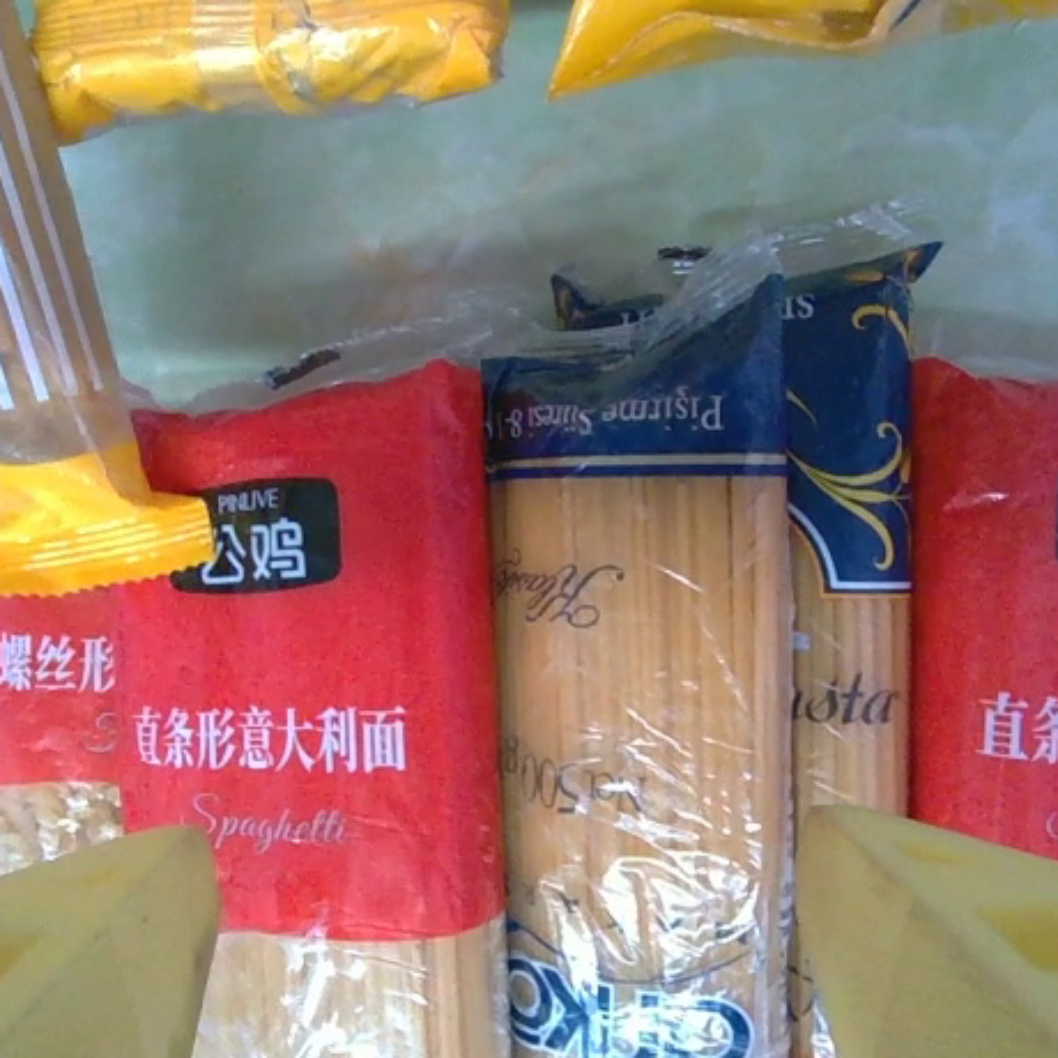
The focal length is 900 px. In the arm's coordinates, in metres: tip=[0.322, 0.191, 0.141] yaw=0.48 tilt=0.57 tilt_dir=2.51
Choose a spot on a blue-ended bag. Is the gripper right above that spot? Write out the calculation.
Blue-ended bag: pixel (642, 691)
Going straight down, the gripper lands at: (610, 734)
Gap right in the image ≈ 0.006 m
Gap up in the image ≈ 0.008 m
Image right, in the arm's axes = (cos(yaw), sin(yaw)) = (cos(0.48), sin(0.48)) = (0.887, 0.462)
Image up, in the arm's axes = (-sin(yaw), cos(yaw)) = (-0.462, 0.887)
Move = gap right · image right + gap up · image up = 0.006 · (0.887, 0.462) + 0.008 · (-0.462, 0.887) = (0.002, 0.010) m
New position = tip + move = (0.322, 0.191) + (0.002, 0.010) = (0.324, 0.201) m
Length of the move = √(0.002² + 0.010²) = 0.010 m
Lined up (within 0.02 m)? 0.010 < 0.02, so yes
